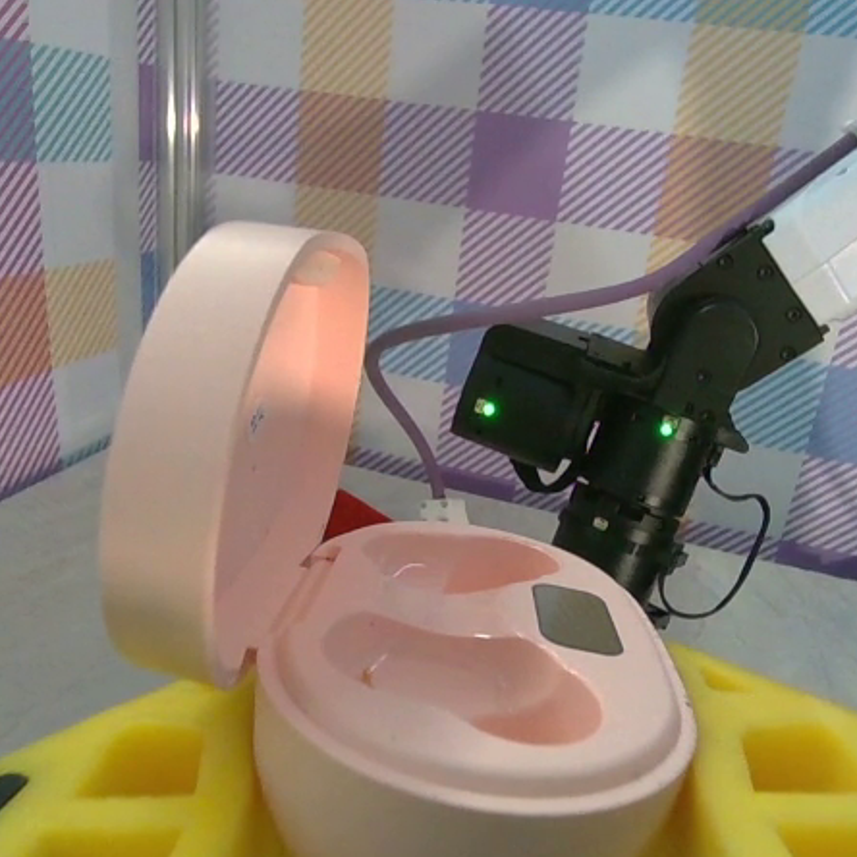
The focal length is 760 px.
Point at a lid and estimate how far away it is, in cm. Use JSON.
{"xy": [199, 423], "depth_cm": 4.7}
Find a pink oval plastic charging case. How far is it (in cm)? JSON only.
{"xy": [469, 703], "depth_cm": 6.5}
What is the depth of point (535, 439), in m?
0.371
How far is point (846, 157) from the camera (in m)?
0.326
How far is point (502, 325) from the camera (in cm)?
37.3
